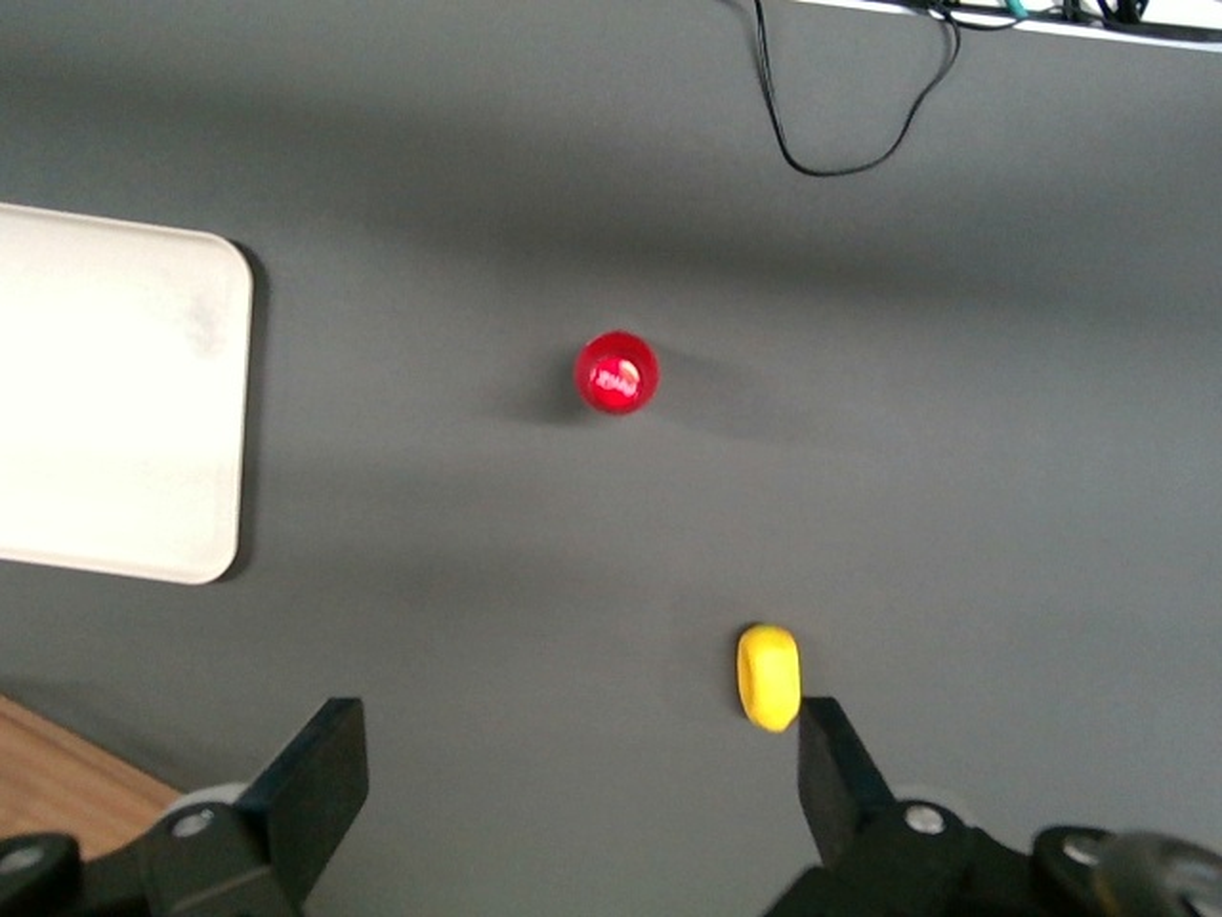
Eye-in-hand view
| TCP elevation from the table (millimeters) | 414 |
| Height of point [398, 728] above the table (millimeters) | 0 |
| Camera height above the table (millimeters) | 558 |
